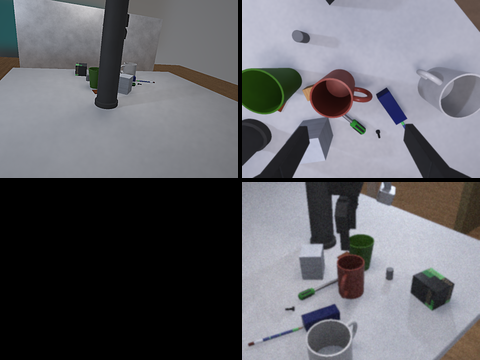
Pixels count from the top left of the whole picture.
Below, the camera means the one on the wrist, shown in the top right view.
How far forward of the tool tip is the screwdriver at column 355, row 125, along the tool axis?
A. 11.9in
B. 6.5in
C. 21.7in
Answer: B.
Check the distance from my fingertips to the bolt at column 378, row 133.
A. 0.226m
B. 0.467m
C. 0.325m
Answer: A.
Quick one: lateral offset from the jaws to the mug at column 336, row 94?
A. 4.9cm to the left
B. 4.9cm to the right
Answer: A.
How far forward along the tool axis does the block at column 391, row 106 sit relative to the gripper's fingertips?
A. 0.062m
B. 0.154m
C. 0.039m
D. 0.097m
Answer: B.
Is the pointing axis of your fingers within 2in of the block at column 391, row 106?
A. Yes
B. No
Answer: B.
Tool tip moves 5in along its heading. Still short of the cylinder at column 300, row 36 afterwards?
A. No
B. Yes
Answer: B.
